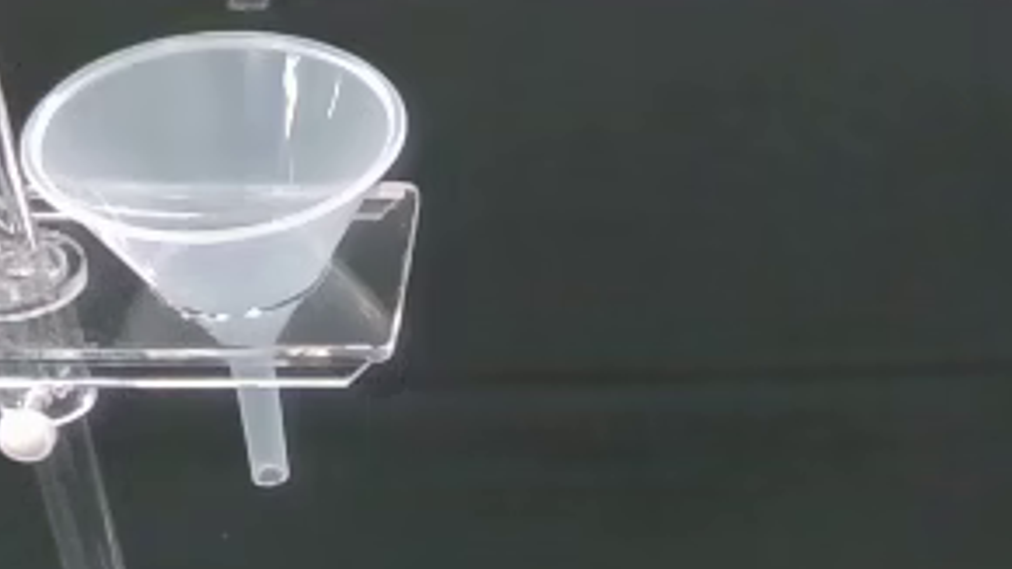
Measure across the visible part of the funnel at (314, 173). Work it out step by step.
Real size ~ 7.3 cm
Endpoints: (157, 293), (402, 107)
Size in pixels = sqrt((402 - 157)**2 + (293 - 107)**2) = 308 px
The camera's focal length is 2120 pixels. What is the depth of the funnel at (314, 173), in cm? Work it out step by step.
Depth = focal length * real size / size in pixels = 2120 * 7.3 / 308 = 50.2 cm
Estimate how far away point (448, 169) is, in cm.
90.9
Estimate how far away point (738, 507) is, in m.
0.74
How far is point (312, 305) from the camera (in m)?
0.52
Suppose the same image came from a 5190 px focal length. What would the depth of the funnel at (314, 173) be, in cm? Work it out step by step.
Depth = focal length * real size / size in pixels = 5190 * 7.3 / 308 = 123.0 cm
